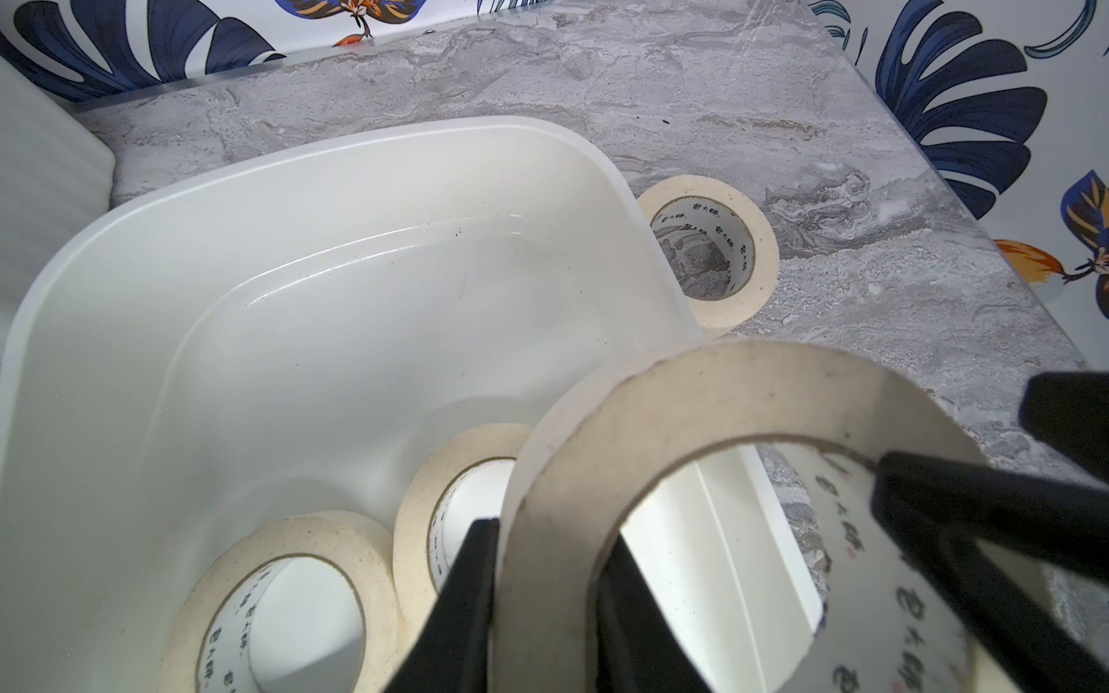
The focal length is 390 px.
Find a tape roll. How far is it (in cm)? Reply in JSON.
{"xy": [691, 205], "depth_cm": 30.4}
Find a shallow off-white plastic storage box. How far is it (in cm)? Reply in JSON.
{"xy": [356, 297], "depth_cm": 29.1}
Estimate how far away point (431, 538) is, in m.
0.22
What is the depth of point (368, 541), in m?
0.21
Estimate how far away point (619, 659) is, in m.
0.06
